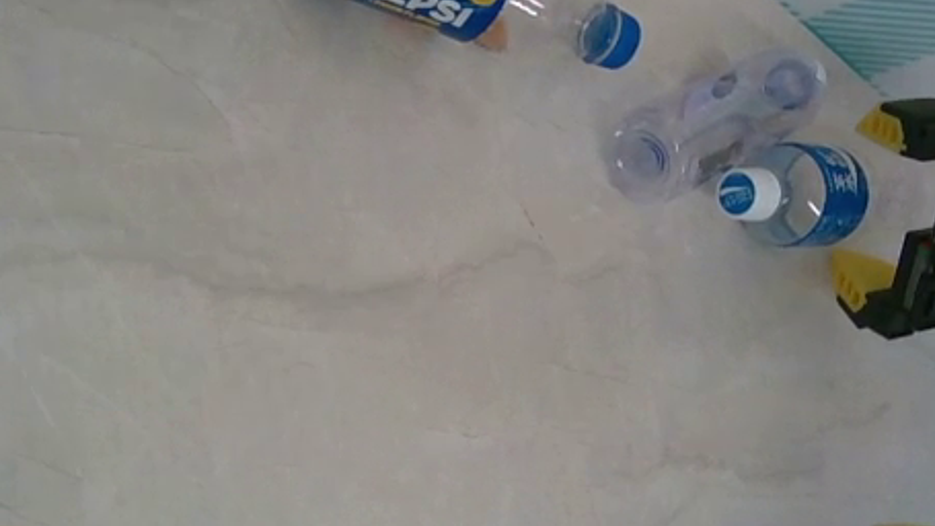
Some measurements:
Operator: Which image half, left or right, should the arm drop a lid in so it is on the other side from the white cap located at x=749, y=190?
Robot: left
Operator: In a right-to-left scan of the image, is the blue cap located at x=611, y=35 met before or after the midpoint?
Robot: before
